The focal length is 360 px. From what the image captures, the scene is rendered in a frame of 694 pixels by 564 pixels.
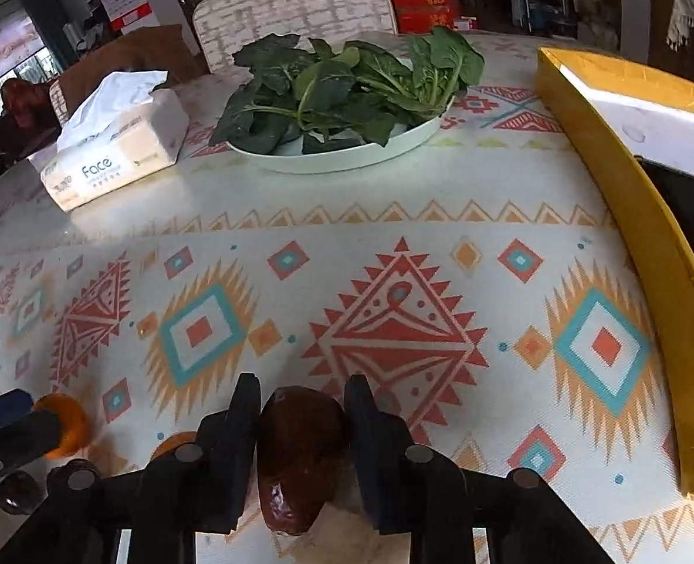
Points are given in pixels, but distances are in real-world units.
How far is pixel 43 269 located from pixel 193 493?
11.49 inches

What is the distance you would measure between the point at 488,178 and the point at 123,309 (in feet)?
0.742

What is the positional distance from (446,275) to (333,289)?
0.168 feet

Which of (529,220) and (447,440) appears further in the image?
(529,220)

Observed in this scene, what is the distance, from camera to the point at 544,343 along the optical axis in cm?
12.7

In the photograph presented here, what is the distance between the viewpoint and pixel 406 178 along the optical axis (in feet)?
0.666

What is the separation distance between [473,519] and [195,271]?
179mm

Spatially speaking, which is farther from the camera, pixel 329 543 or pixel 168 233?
pixel 168 233

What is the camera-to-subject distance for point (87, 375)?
155mm

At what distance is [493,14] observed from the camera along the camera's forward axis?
2616 mm

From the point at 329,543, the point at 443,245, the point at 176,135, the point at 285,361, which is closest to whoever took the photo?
the point at 329,543

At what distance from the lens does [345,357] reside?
14.1 cm

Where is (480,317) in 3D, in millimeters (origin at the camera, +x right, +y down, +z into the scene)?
(55, 14, 141)

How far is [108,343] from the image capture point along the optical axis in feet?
0.548

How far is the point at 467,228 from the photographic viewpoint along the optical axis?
171mm

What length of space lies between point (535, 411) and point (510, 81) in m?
0.292

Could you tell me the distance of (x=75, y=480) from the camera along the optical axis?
54 mm

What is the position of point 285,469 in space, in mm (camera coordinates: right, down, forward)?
(-16, 54, 93)

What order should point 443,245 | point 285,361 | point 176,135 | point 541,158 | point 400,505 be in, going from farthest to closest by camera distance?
1. point 176,135
2. point 541,158
3. point 443,245
4. point 285,361
5. point 400,505

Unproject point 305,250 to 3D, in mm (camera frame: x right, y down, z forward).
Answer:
(-21, -16, 181)

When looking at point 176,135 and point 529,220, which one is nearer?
point 529,220

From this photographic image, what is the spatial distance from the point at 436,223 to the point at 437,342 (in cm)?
6.6

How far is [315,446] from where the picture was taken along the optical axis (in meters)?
0.098
